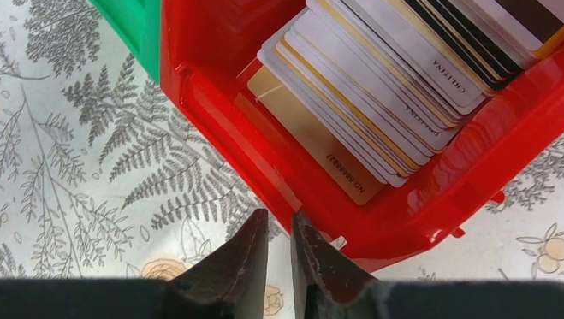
In the real scene, the spot at (x=338, y=139) and the spot at (x=29, y=239) are separated by 7.9 in, point to point.
The distance from the camera to the spot at (x=340, y=262) is 3.6 in.
Between the spot at (x=189, y=214) and the spot at (x=338, y=139), the one closer to the camera is the spot at (x=338, y=139).
In camera coordinates, the spot at (x=466, y=79) has a depth of 6.0 in.
A straight line from the spot at (x=189, y=214) to the spot at (x=466, y=79) would be 5.9 in long.
The distance from the camera to the spot at (x=128, y=197) is 8.3 in.
In this image, the depth of the spot at (x=29, y=239) is roughly 8.9 in.
The distance from the camera to the spot at (x=347, y=3) is 6.4 in.
